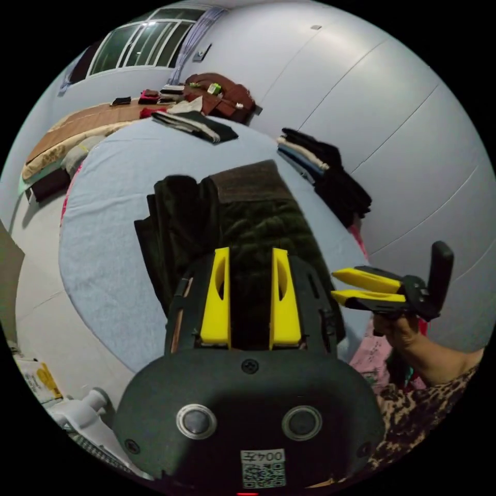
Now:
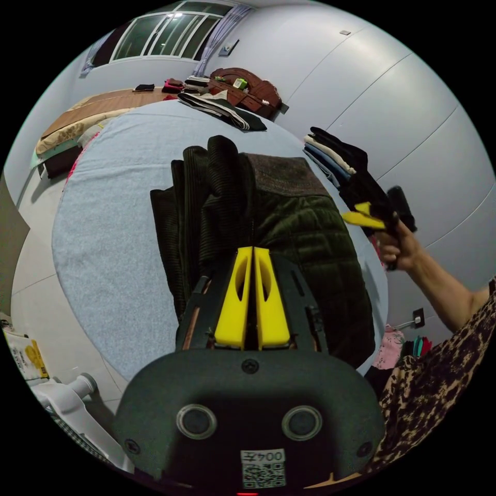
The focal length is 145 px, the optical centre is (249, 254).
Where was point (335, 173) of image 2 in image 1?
[309, 170]
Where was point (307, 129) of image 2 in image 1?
[279, 130]
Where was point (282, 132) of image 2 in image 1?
[255, 135]
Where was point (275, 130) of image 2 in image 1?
[247, 135]
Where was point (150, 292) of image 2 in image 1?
[143, 301]
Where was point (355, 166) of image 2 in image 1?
[328, 161]
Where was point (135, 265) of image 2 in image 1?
[130, 283]
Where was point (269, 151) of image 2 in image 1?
[239, 160]
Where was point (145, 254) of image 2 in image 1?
[137, 273]
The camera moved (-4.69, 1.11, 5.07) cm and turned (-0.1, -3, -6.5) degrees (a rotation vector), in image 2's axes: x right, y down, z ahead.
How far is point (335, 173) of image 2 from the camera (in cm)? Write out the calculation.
Match in image 1: (309, 170)
Lens distortion: too large to triangulate
Depth ≈ 70.0 cm
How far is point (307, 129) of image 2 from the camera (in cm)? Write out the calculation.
Match in image 1: (279, 130)
Lens distortion: too large to triangulate
Depth ≈ 104.3 cm
